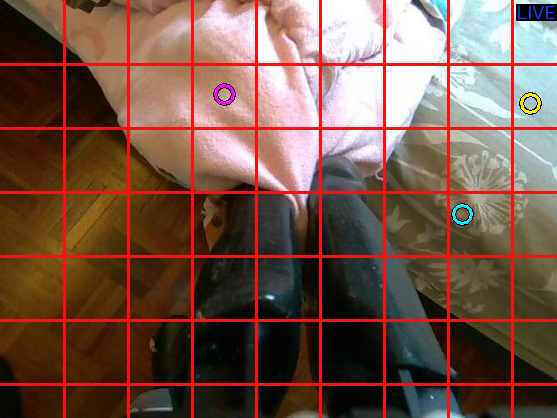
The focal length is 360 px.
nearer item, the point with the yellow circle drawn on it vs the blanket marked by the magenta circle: the blanket marked by the magenta circle
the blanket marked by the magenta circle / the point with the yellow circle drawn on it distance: 15.3 inches
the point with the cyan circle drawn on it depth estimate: 14.4 inches
